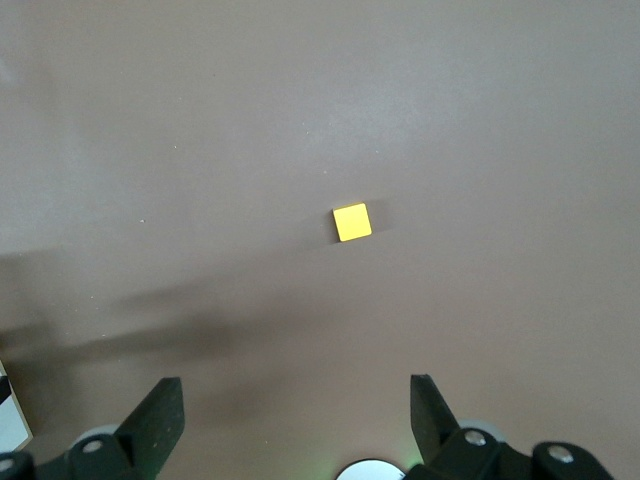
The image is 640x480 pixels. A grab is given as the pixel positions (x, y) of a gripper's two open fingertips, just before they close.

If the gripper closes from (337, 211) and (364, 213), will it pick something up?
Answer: No

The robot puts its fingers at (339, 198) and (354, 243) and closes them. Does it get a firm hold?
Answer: Yes

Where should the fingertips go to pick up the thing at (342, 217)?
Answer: [[330, 225], [372, 215]]

